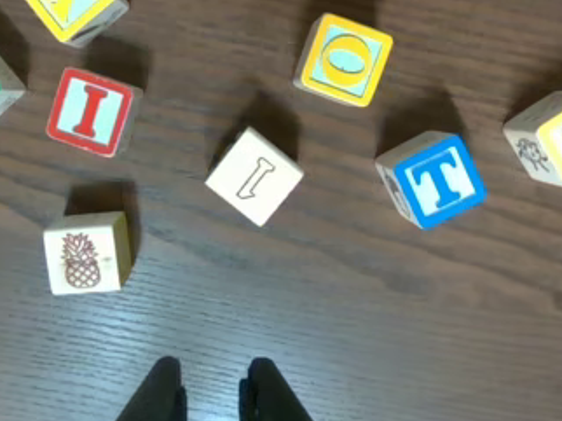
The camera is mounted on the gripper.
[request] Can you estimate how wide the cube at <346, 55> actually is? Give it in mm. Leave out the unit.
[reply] 32
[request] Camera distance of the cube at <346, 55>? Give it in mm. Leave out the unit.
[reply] 225
